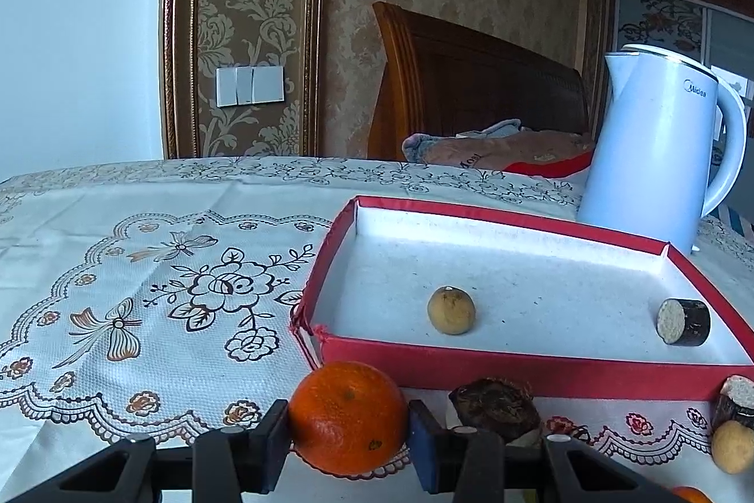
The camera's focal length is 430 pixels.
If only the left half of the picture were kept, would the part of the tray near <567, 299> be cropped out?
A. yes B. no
A.
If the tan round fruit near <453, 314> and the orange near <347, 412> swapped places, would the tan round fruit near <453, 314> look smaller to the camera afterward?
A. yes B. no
B.
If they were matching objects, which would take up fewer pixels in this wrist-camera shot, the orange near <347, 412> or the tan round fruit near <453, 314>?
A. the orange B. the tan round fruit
B.
